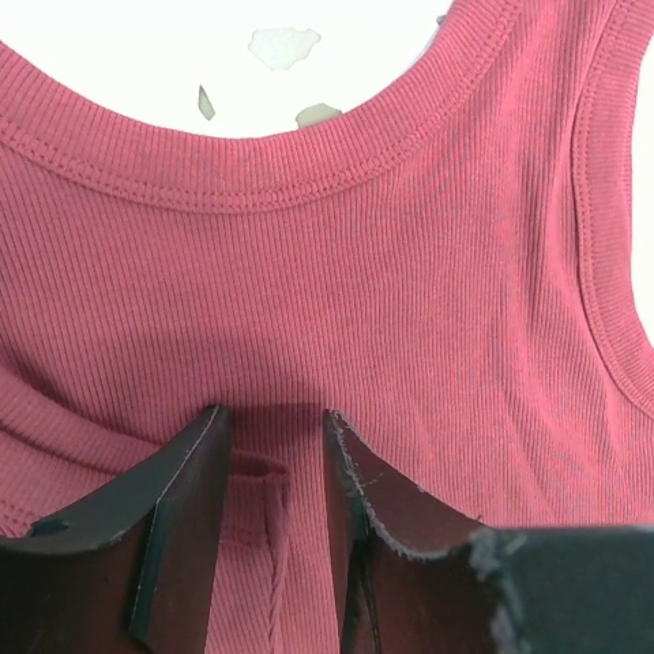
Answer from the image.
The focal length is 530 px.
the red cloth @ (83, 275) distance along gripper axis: 19 millimetres
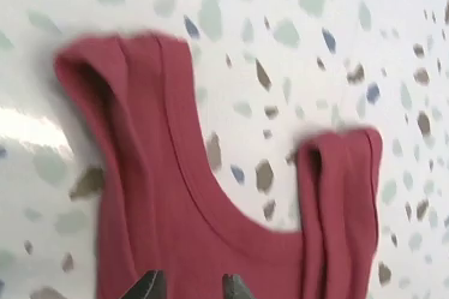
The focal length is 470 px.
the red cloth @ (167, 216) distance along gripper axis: 77 millimetres
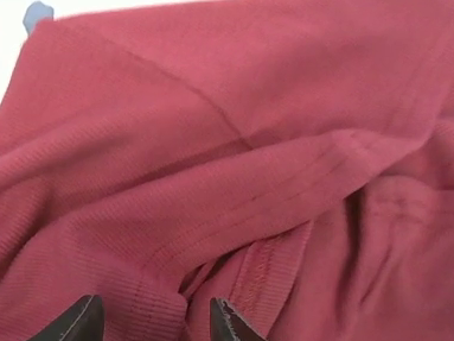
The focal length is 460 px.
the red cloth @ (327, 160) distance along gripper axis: 46 millimetres
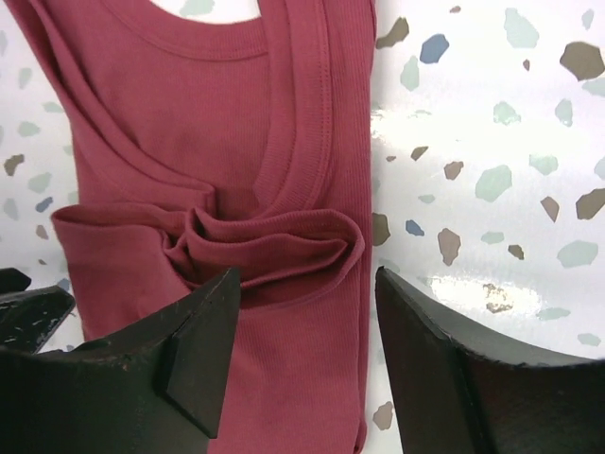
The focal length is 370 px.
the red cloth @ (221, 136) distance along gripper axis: 97 millimetres
